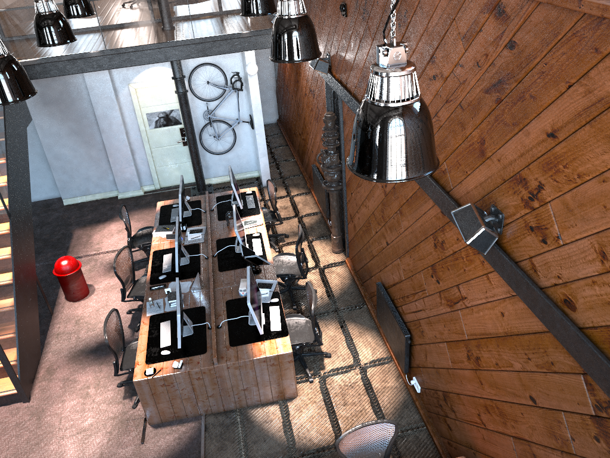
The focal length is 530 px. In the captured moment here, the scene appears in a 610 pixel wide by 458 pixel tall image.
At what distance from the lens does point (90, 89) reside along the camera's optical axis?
386 inches

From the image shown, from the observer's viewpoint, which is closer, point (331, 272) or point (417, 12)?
point (417, 12)

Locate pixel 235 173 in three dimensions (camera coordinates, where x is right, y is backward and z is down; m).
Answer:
(-1.49, -11.26, -1.17)

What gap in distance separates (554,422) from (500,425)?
82 cm

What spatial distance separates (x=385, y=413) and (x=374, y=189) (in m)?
2.57

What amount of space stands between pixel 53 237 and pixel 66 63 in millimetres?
3285

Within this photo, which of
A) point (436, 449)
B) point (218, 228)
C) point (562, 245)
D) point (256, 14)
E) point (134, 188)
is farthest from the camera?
point (134, 188)

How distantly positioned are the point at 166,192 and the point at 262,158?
2.18 metres

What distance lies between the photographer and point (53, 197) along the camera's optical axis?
11.2 metres

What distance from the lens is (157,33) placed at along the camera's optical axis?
8.30m

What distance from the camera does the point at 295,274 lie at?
7499mm

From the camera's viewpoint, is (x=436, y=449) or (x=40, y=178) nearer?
(x=436, y=449)

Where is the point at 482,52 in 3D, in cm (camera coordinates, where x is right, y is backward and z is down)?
(112, -333, -111)

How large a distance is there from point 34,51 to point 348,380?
6716 mm

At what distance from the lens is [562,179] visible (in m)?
2.79

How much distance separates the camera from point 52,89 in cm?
980

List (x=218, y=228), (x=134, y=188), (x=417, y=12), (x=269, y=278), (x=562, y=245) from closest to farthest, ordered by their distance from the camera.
(x=562, y=245), (x=417, y=12), (x=269, y=278), (x=218, y=228), (x=134, y=188)

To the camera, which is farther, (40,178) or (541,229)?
(40,178)

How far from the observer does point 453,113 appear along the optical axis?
3890 millimetres

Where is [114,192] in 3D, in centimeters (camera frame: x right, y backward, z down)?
(-398, -1105, -77)

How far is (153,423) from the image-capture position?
6.05 metres

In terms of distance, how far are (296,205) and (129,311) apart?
379cm

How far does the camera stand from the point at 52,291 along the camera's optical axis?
331 inches
